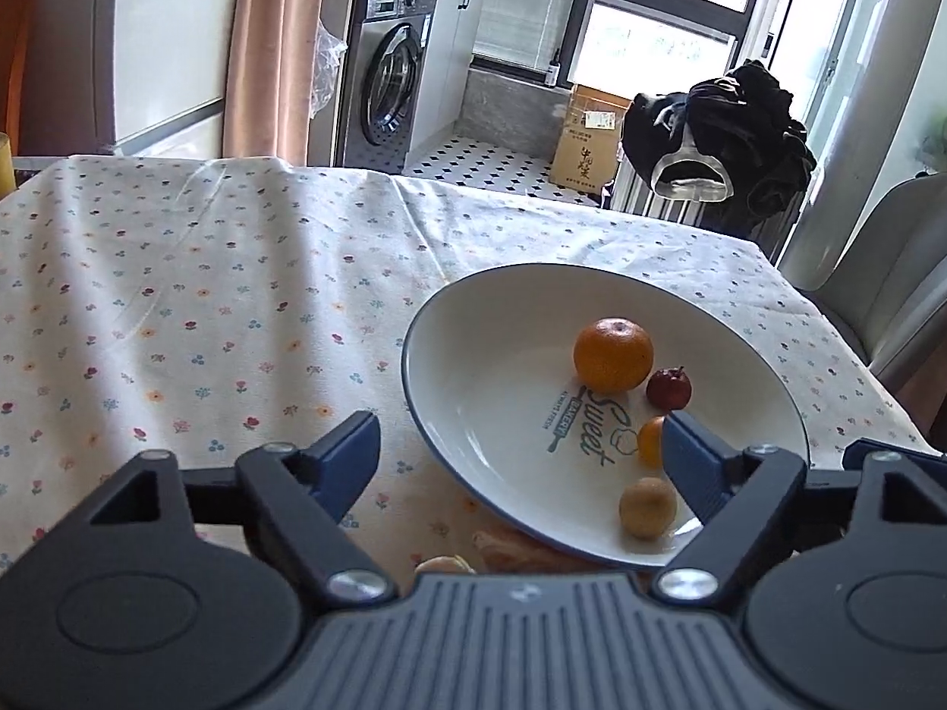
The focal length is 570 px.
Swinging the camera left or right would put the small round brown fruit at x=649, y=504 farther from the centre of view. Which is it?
left
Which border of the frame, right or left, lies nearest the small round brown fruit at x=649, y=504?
right
